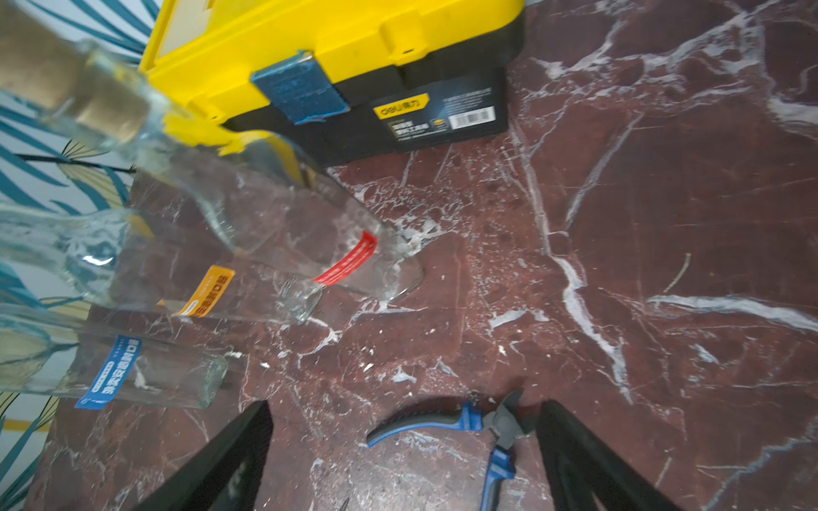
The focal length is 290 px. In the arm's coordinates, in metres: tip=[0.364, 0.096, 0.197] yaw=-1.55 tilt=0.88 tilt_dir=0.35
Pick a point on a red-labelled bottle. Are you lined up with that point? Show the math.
Red-labelled bottle: pixel (309, 229)
Going straight down, the gripper lands at: (478, 385)
Offset right in the picture ≈ -0.068 m
Offset up in the picture ≈ 0.083 m
Picture right, in the arm's axes = (cos(yaw), sin(yaw)) = (cos(-1.55), sin(-1.55)) = (0.021, -1.000)
Picture up, in the arm's axes = (-sin(yaw), cos(yaw)) = (1.000, 0.021)
Move = offset right * picture right + offset up * picture up = -0.068 * (0.021, -1.000) + 0.083 * (1.000, 0.021) = (0.082, 0.070) m
New position = tip + move = (0.364, 0.096) + (0.082, 0.070) = (0.446, 0.166) m
Length of the move = sqrt(0.082^2 + 0.070^2) = 0.108 m
Lined up (within 0.02 m)? 0.108 >= 0.02, so no
